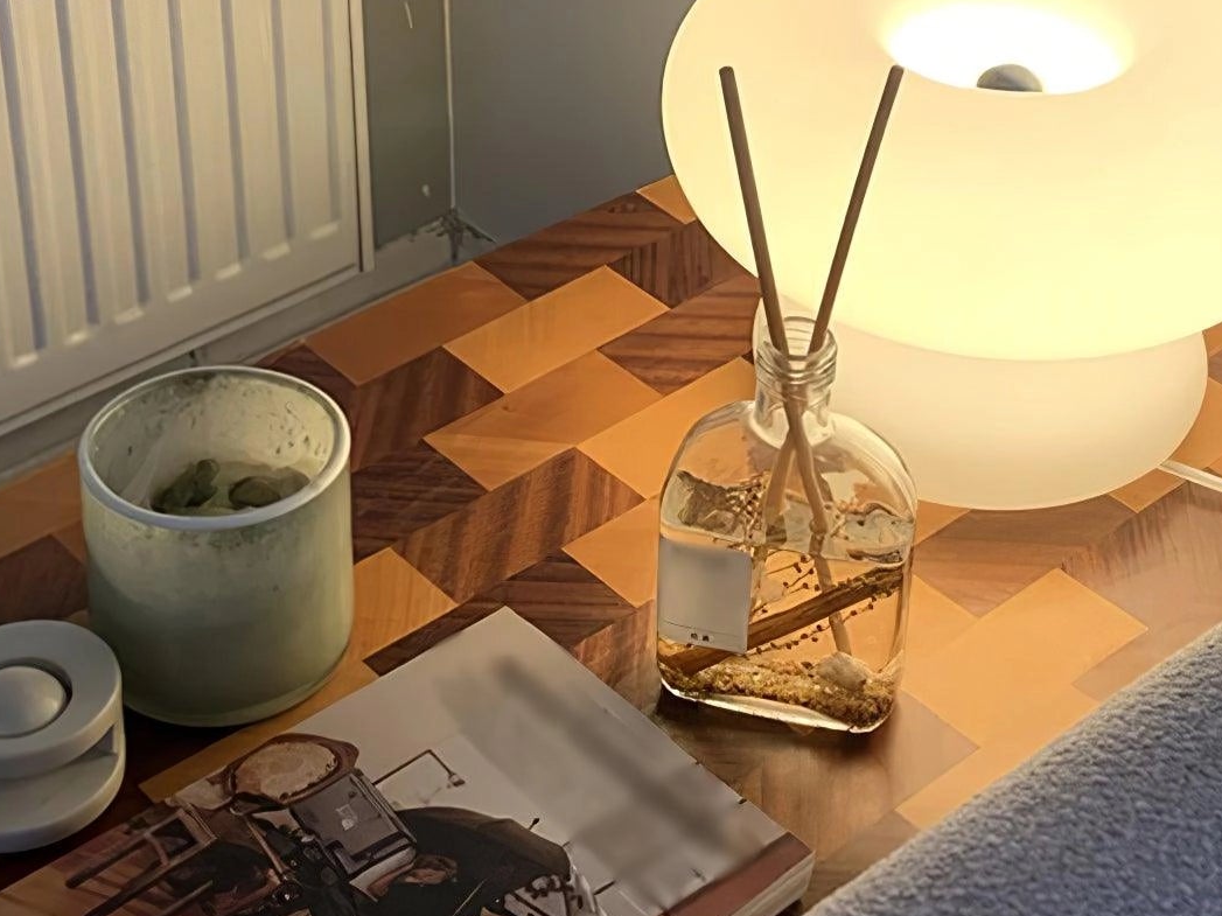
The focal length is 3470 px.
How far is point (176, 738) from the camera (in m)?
1.19
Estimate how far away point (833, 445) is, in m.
1.17
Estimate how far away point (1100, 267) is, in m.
1.17
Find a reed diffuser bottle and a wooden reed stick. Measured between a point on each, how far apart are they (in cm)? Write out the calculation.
Reed diffuser bottle: pixel (786, 553), depth ≈ 117.4 cm
Wooden reed stick: pixel (780, 344), depth ≈ 114.8 cm
Gap across the image ≈ 7.3 cm
Depth gap = 117.4 - 114.8 = 2.6 cm
Straight-line distance = √(gap across the image² + depth gap²) = √(7.3² + 2.6²) = 7.7 cm
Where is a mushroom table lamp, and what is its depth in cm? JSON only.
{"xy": [1017, 170], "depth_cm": 117.0}
